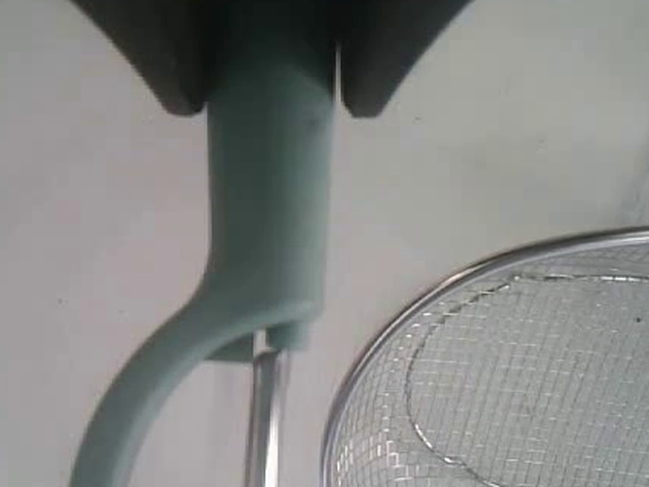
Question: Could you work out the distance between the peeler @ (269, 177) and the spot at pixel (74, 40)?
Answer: 21.5 centimetres

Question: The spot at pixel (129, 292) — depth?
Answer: 32.9 centimetres

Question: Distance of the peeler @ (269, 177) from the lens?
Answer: 10.4 centimetres

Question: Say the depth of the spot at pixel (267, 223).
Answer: 10.4 centimetres

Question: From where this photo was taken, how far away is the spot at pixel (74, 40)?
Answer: 28.8 centimetres

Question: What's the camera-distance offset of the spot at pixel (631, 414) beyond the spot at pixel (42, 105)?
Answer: 9.1 centimetres

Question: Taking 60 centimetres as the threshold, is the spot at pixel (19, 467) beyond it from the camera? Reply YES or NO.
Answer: NO

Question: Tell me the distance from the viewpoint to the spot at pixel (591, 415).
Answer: 38.4 centimetres

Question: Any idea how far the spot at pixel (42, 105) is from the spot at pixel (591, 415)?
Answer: 29.4 centimetres

